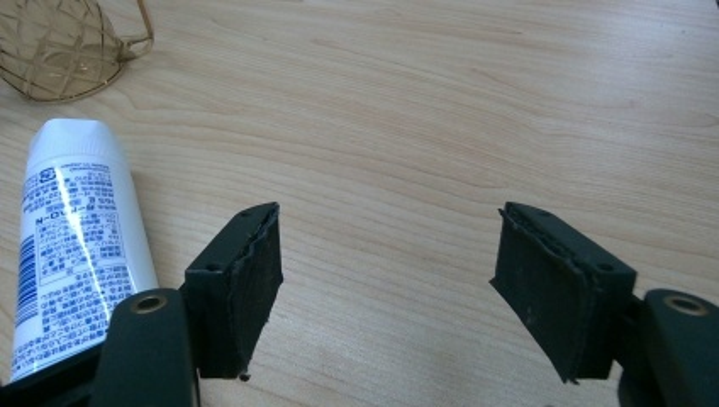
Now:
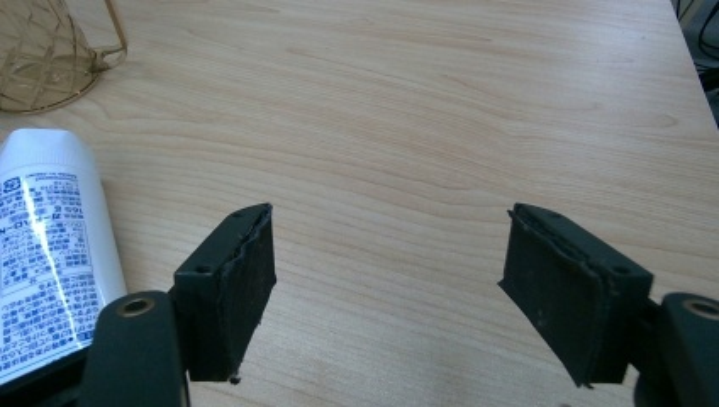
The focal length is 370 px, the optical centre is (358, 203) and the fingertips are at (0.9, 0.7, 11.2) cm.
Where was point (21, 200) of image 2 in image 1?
[56, 191]
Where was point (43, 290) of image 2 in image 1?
[79, 281]
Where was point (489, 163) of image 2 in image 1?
[520, 161]
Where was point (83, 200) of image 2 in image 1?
[115, 192]
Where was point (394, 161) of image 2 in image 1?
[422, 158]
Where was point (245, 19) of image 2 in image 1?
[269, 9]
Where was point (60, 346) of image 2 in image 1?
[96, 337]
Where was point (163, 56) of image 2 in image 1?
[189, 46]
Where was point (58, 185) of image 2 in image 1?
[92, 176]
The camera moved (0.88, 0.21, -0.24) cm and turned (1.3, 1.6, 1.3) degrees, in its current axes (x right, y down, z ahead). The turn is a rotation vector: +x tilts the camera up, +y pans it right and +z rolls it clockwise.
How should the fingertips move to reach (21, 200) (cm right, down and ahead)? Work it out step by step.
Match in image 1: (56, 191)
Lens distortion: small
Corrected for the turn = (56, 191) rotated by (-1.3, -1.6, -1.3) degrees = (38, 206)
Disparity in x = 38 - 21 = 17 px
Pixels from centre = 38 - 358 = -320 px
Depth = (focal length * move right - pixels from centre * move ahead) / disparity = (370 * 0.88 - (-320) * (-0.24)) / 17 = (325.6 - 76.8) / 17 = 248.8 / 17 = 14.6 cm
Right of the camera: about -13.5 cm
Down from the camera: about -0.1 cm
Offset = (right, down, depth) - fingertips = (-13.5, -0.1, 14.6) - (0.9, 0.7, 11.2) = (-14.4, -0.8, 3.4) cm
If I closed now, would that point be between the fingertips? no
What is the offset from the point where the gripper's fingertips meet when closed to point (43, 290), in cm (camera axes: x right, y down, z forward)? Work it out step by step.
Match in image 1: (79, 281)
Lens distortion: small
Corrected for the turn = (79, 281) rotated by (-1.3, -1.6, -1.3) degrees = (63, 298)
Disparity in x = 63 - 43 = 20 px
Pixels from centre = 63 - 358 = -295 px
Depth = (focal length * move right - pixels from centre * move ahead) / disparity = (370 * 0.88 - (-295) * (-0.24)) / 20 = (325.6 - 70.8) / 20 = 254.8 / 20 = 12.7 cm
Right of the camera = (x - centre x) * depth / focal length = (43 - 358) * 12.7 / 370 = -10.8 cm
Down from the camera = (y - centre y) * depth / focal length = (290 - 203) * 12.7 / 370 = 3.0 cm
Offset = (right, down, depth) - fingertips = (-10.8, 3.0, 12.7) - (0.9, 0.7, 11.2) = (-11.7, 2.3, 1.5) cm
If I closed now, would that point be between the fingertips? no
